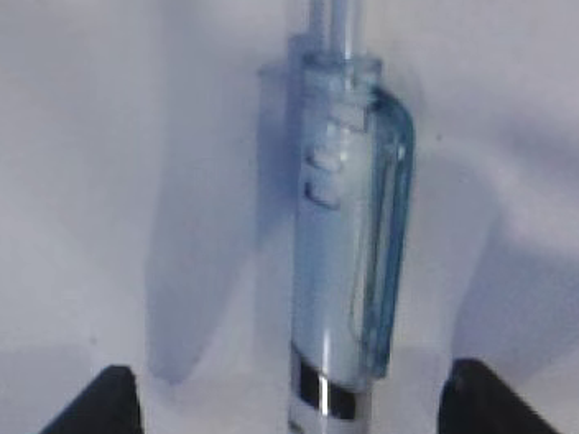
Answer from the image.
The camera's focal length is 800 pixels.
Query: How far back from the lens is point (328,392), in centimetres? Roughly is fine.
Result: 12 cm.
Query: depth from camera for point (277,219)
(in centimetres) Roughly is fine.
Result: 12 cm.
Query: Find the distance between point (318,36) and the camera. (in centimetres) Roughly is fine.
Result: 11 cm.
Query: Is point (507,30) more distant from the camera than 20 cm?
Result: No.
